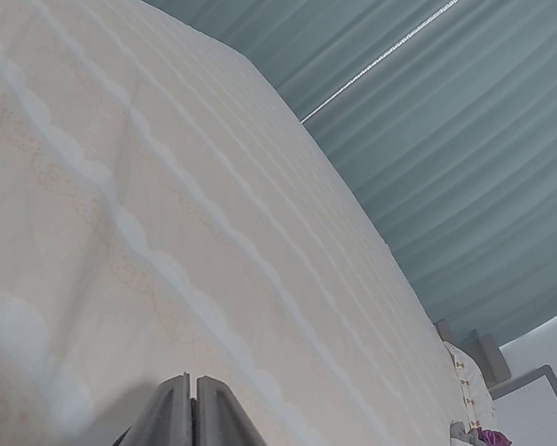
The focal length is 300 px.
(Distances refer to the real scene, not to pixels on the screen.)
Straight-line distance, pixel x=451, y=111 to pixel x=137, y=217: 1531 mm.
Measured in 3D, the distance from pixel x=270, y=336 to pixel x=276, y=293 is 43 mm.
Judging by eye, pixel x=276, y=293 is 229 mm from the camera.
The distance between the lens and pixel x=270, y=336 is 190 mm.
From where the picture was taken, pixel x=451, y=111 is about 1307 mm away.
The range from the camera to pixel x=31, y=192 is 96 mm.
